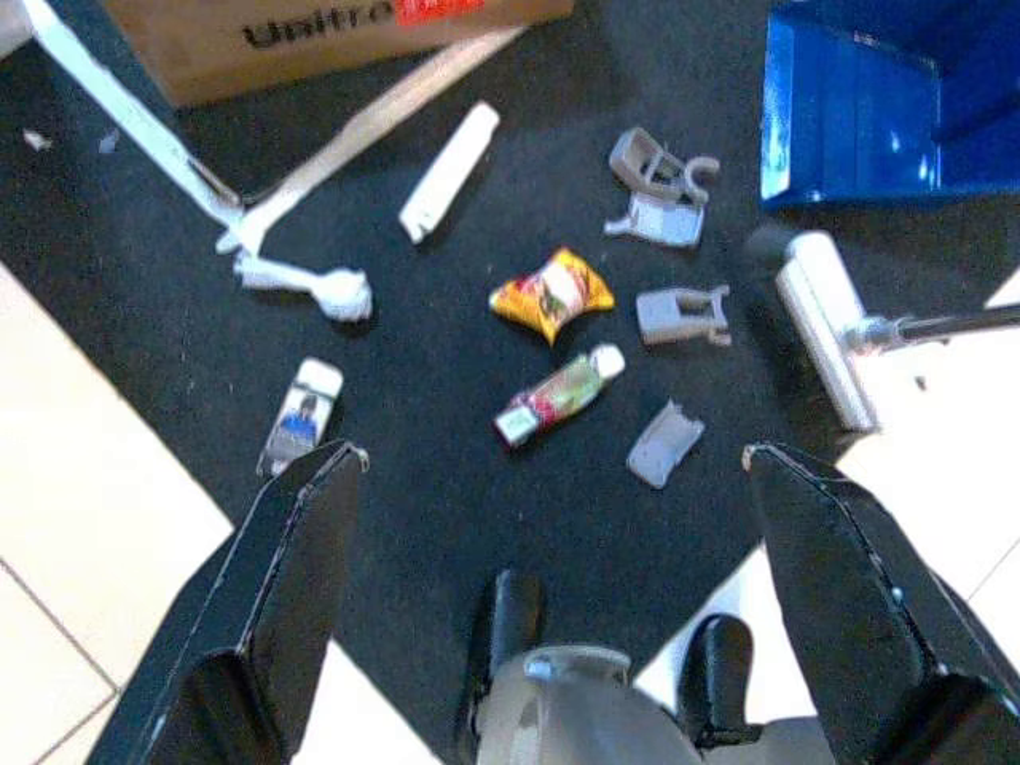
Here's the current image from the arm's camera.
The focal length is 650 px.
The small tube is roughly 0.05 m across.
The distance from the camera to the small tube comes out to 0.68 m.
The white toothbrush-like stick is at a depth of 0.69 m.
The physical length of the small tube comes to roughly 0.16 m.
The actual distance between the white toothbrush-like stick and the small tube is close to 0.27 m.
